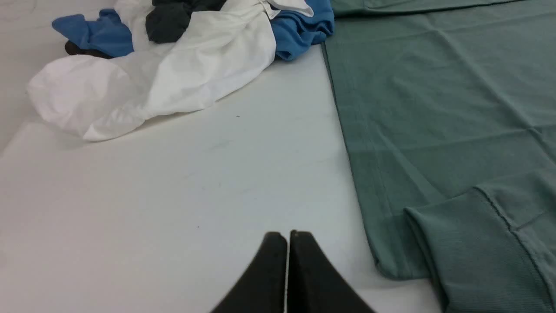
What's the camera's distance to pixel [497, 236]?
Close to 259mm.
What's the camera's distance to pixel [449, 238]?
Close to 264mm.
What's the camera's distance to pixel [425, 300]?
Close to 233mm.
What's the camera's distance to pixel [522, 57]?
Close to 417mm.
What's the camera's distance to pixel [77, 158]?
Close to 400mm.
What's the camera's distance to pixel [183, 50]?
Close to 454mm.
